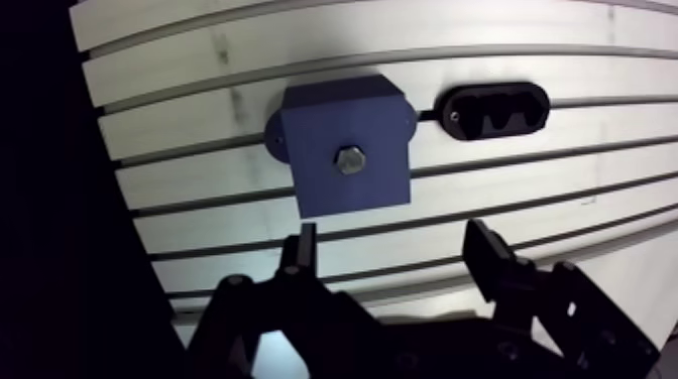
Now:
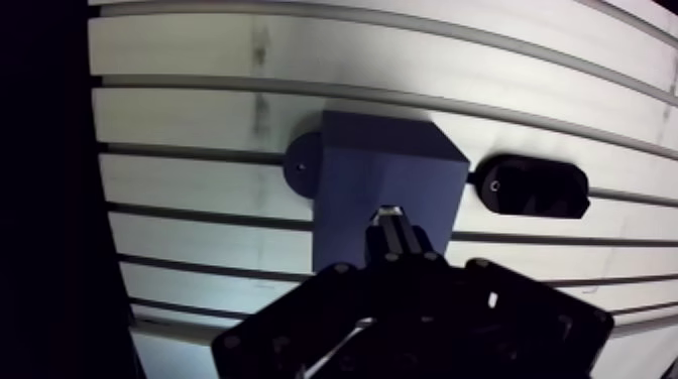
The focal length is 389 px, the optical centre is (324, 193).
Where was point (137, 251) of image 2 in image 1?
[164, 248]
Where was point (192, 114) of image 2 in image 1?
[182, 118]
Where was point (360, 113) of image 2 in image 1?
[317, 82]
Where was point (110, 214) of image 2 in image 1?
[135, 220]
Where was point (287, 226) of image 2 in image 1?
[283, 194]
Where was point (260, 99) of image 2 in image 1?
[234, 91]
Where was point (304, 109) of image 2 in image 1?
[271, 91]
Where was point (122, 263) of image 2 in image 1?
[154, 263]
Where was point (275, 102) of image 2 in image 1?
[247, 91]
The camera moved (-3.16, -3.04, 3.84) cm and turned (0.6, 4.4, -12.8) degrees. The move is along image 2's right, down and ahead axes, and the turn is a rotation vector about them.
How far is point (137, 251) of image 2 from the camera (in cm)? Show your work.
Match in image 1: (164, 248)
Lens distortion: too large to triangulate
Depth by eye ≈ 29.2 cm
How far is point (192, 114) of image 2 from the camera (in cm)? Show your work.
Match in image 1: (182, 118)
Lens distortion: too large to triangulate
Depth by eye ≈ 24.3 cm
